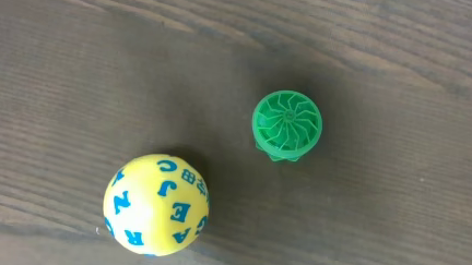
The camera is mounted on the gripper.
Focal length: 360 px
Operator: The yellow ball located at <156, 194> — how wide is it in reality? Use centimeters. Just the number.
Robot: 6.1
